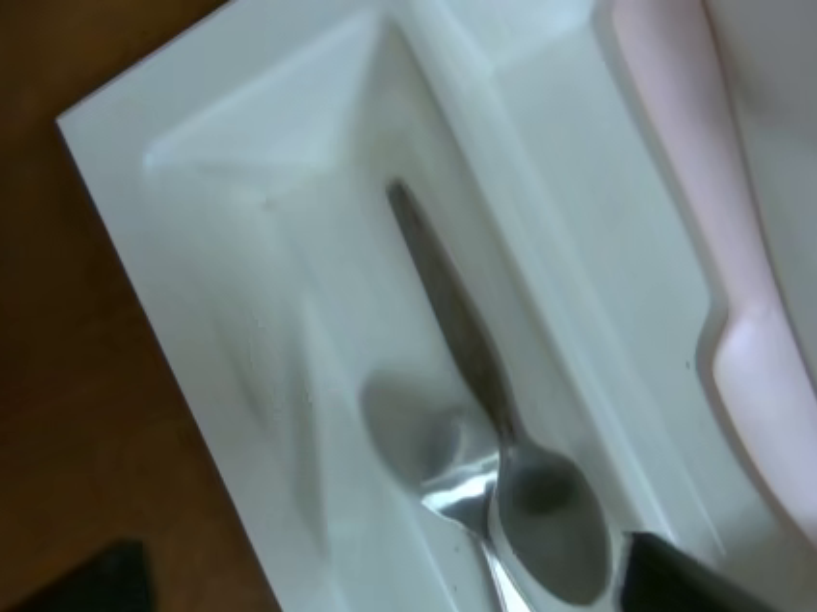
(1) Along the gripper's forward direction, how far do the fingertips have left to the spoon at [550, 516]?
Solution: That'd be 7.0 centimetres.
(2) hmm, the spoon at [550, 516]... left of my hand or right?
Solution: Easy: right.
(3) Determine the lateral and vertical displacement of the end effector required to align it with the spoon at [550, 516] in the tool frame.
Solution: Move the gripper 4.7 centimetres right and 5.1 centimetres down.
